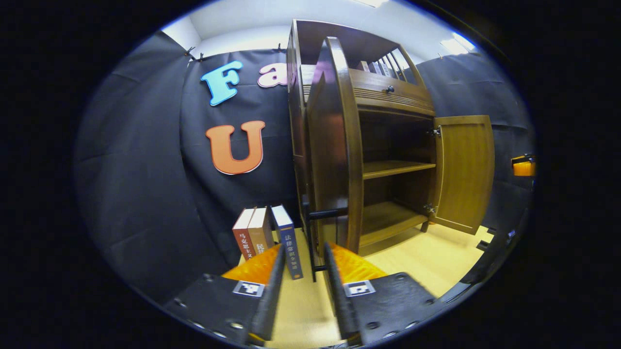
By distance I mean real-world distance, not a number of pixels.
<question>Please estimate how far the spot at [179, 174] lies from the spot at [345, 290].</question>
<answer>Roughly 80.1cm.</answer>
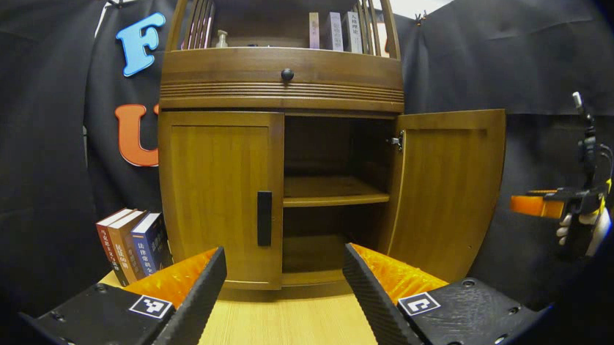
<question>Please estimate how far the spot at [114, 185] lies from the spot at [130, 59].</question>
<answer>Roughly 66.2cm.</answer>
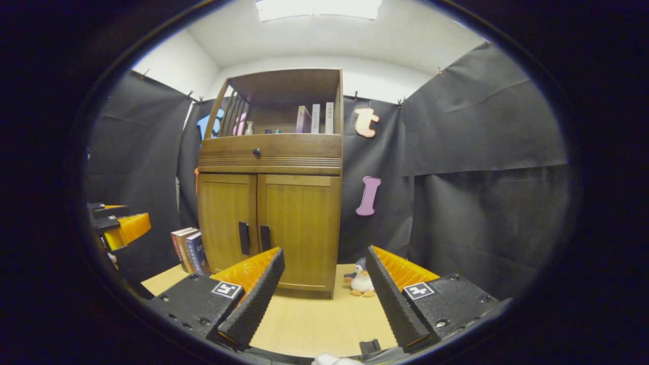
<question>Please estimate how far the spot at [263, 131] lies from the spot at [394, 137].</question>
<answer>Roughly 94.7cm.</answer>
